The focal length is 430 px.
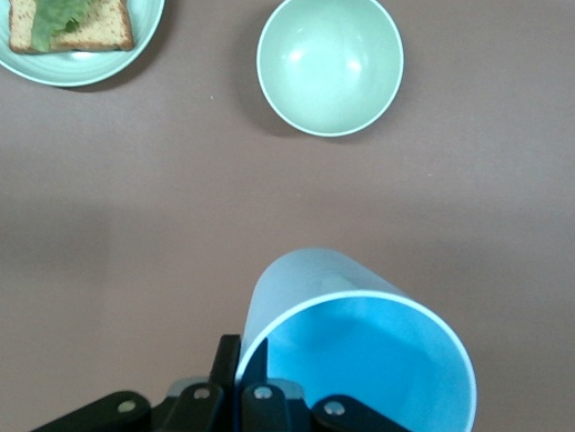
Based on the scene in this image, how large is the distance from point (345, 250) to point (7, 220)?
36.2 centimetres

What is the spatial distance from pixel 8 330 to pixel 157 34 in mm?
355

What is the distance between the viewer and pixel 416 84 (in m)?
0.453

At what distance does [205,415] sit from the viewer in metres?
0.106

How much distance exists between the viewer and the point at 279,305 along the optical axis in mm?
136

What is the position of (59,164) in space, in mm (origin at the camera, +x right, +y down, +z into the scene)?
(-237, -53, 435)

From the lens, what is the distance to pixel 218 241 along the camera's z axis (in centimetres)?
46.1

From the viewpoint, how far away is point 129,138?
437 millimetres

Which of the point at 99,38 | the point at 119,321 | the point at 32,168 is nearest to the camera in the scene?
the point at 99,38

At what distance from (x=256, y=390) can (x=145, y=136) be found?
0.371 metres

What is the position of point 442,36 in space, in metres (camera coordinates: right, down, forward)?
(0.160, -0.186, 0.448)

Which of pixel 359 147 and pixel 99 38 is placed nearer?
pixel 99 38

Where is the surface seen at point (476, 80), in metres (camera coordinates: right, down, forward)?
(0.199, -0.143, 0.458)

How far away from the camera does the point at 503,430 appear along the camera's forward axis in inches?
20.57

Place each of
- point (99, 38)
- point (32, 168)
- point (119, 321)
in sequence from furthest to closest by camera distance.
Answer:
point (119, 321), point (32, 168), point (99, 38)

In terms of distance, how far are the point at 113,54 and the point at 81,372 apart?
34.4cm

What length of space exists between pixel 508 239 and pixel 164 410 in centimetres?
46.6

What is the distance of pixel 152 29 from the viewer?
39.8cm

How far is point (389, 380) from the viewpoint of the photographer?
17.8cm

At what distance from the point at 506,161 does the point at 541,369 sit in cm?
24.9

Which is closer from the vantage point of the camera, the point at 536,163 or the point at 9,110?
the point at 9,110

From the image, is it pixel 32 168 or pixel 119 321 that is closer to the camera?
pixel 32 168

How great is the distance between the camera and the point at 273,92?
1.331 ft
